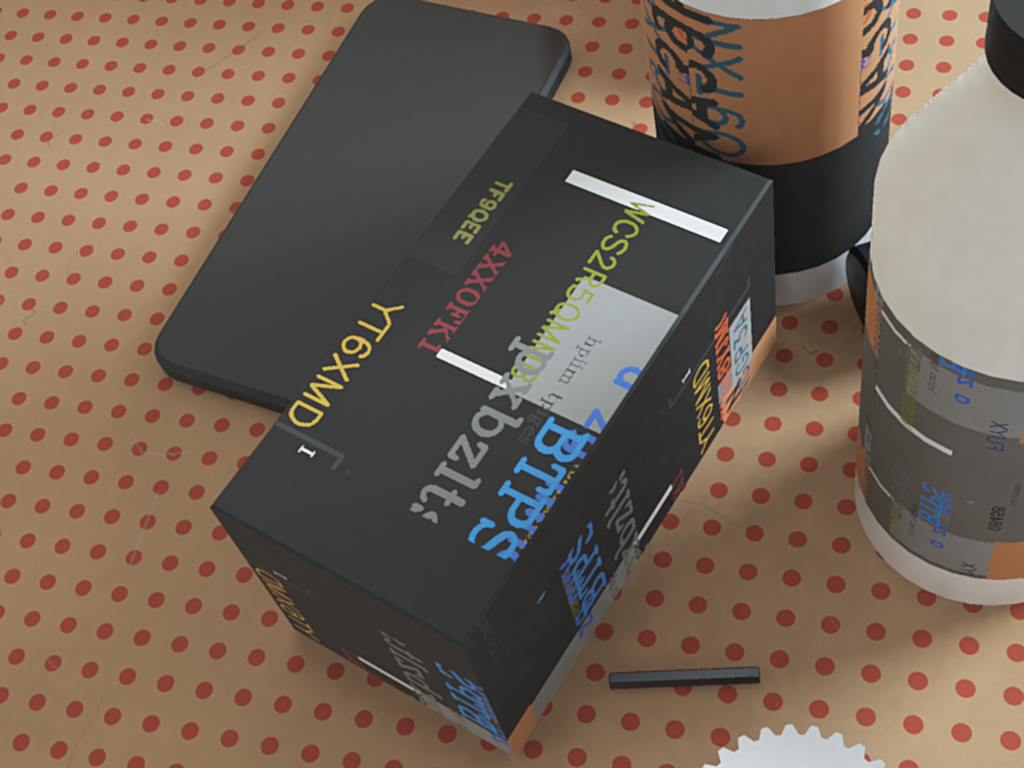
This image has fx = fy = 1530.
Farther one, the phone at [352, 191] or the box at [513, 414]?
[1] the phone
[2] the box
1
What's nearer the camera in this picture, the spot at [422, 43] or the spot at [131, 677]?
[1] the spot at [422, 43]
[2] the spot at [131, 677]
2
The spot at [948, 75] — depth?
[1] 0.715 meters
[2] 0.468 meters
2
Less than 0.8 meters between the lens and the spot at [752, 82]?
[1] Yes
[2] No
1
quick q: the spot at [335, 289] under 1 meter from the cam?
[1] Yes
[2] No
1
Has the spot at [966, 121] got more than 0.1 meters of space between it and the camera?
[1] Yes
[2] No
1
